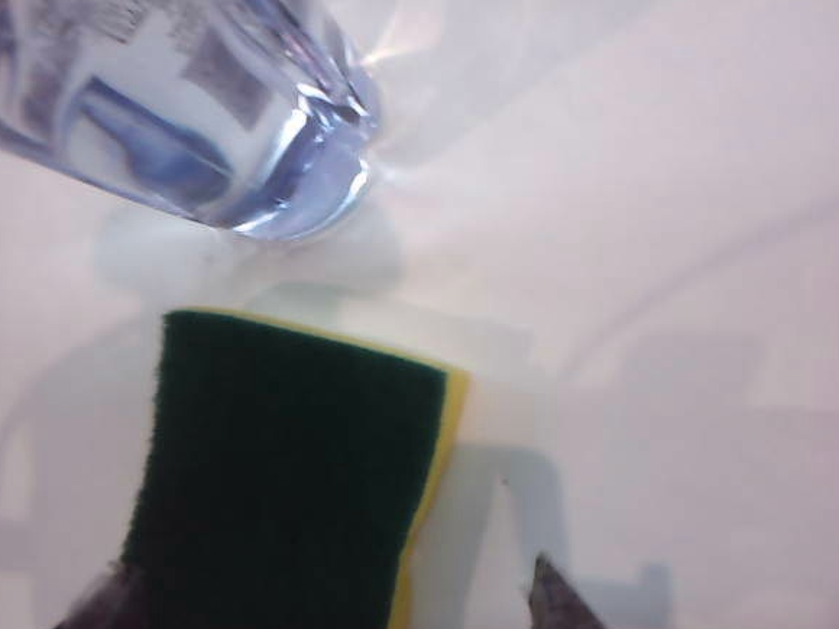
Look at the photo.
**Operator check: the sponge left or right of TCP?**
Confirmed: left.

